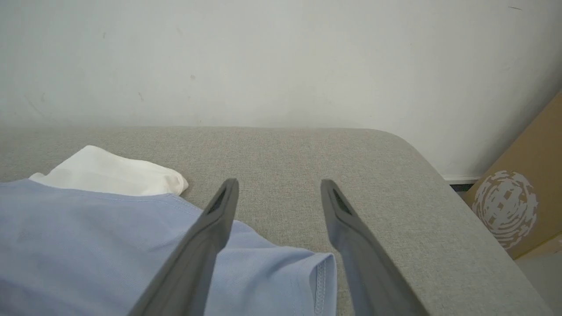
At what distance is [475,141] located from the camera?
0.670m

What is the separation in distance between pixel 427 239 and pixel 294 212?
156mm

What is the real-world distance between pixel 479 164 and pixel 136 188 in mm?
1014

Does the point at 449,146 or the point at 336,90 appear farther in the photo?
the point at 449,146

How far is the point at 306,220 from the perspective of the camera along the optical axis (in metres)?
0.245

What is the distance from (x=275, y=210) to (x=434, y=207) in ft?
0.718

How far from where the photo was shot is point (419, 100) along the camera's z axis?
554 mm

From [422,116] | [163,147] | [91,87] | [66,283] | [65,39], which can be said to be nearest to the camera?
[66,283]

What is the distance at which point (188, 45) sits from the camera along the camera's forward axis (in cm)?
42.9

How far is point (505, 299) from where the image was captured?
20.2cm

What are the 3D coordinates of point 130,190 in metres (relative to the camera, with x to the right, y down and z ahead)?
(-0.174, 0.038, 0.250)

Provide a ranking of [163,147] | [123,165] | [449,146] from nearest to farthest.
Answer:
[123,165], [163,147], [449,146]

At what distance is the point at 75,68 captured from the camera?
43.7cm

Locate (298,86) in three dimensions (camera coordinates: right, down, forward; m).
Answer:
(0.045, -0.167, 0.507)

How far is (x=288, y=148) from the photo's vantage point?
36.0cm

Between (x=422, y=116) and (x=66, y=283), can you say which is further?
(x=422, y=116)

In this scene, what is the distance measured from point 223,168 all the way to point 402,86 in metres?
0.479

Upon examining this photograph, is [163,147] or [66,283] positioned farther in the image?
[163,147]

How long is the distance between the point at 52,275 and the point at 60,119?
0.524 meters

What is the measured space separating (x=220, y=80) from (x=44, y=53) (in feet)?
1.167

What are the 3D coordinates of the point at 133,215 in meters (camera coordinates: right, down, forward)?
(-0.148, 0.059, 0.218)

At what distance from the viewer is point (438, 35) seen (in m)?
0.448

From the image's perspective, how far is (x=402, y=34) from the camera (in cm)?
44.1
